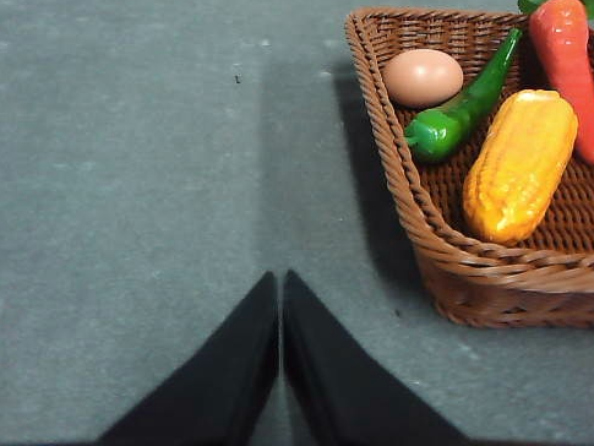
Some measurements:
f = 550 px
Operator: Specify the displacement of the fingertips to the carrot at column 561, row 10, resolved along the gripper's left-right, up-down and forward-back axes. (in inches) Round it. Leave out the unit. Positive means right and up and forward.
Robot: (8, 1, 13)
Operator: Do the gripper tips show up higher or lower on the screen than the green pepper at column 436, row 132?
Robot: lower
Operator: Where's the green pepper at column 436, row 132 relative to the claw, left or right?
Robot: right
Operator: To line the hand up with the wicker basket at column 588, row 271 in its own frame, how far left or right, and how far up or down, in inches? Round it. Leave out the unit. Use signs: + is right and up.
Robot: (5, -2)
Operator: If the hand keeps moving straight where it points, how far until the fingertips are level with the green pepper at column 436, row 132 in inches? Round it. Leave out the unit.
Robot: 8
